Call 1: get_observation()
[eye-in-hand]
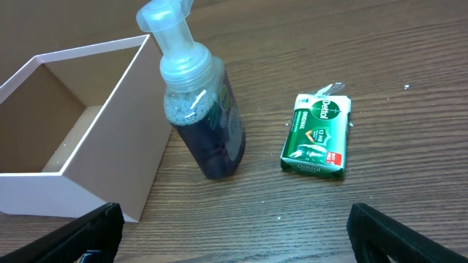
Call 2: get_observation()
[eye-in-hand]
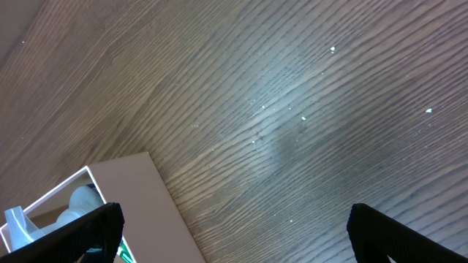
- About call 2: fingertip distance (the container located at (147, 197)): 24.7 centimetres.
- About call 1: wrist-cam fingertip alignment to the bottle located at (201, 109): Left 2.4 centimetres, up 1.0 centimetres.
